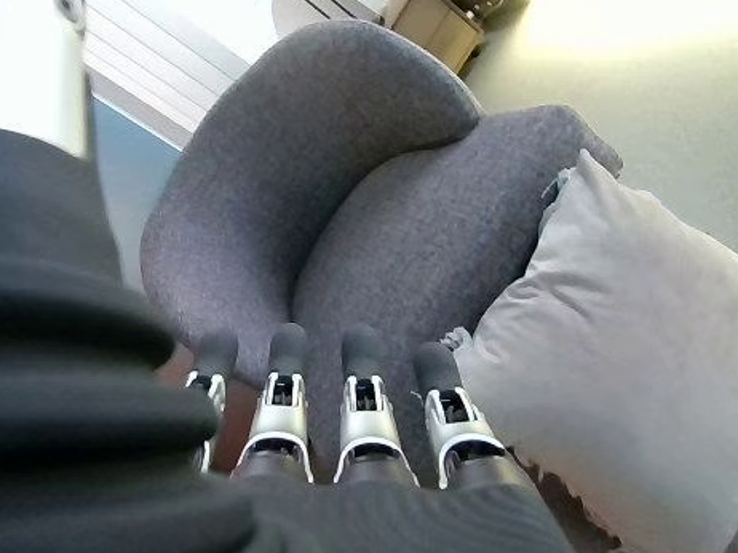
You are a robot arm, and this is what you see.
What's the distance from my viewpoint to the cushion at (x=655, y=366)? Measure in millimeters.

646 millimeters

How much distance separates the camera from point (x=289, y=77)? Measure in millimeters.

1082 millimeters

From the camera's point of view, is point (x=166, y=234) or point (x=452, y=339) farther away?

Point (x=166, y=234)

